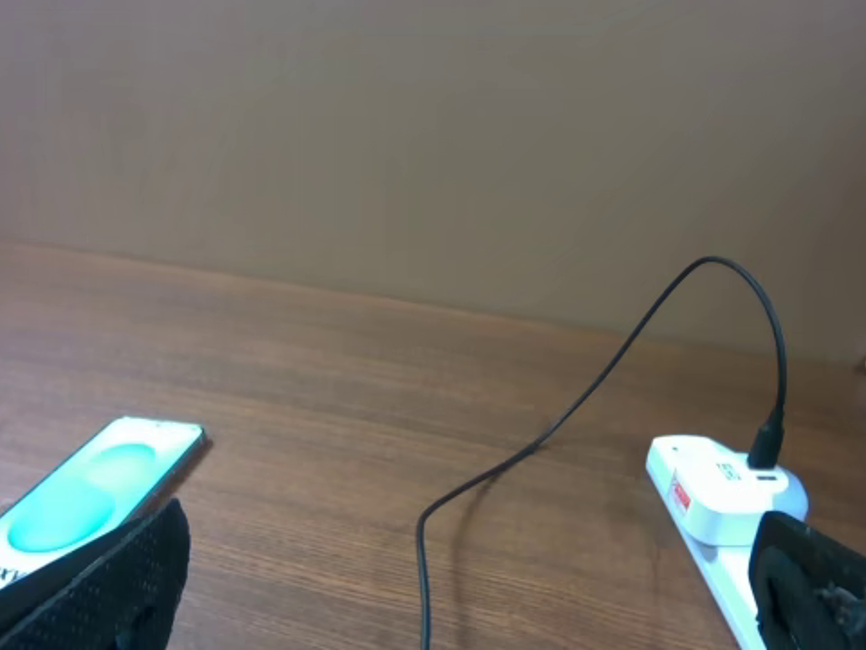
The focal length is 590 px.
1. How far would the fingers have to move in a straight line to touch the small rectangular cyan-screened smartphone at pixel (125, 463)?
347 mm
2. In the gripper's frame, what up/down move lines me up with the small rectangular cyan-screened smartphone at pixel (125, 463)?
down: 158 mm
